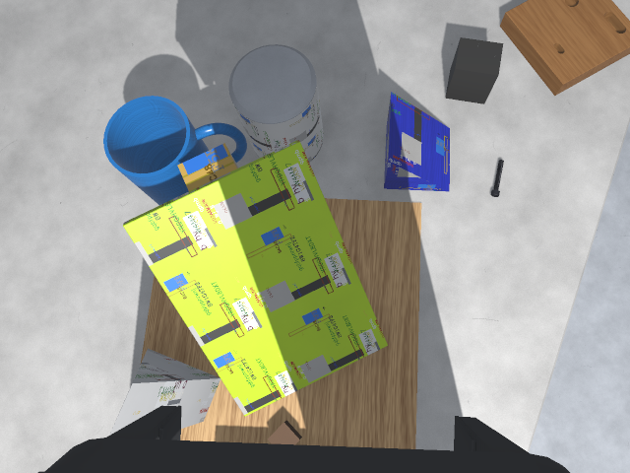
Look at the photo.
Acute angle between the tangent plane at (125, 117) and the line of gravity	0 deg
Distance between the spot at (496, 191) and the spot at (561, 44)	165 mm
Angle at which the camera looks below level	75 deg
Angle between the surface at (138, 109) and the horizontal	90 deg
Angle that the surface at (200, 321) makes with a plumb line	50 deg
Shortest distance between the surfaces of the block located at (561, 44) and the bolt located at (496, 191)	92 mm
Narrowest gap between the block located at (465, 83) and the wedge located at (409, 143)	33 mm
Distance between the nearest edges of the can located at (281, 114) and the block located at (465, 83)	130 mm
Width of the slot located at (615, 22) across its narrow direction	11 mm
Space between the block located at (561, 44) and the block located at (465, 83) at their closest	42 mm
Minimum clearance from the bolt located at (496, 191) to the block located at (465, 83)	64 mm
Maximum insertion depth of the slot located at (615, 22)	11 mm
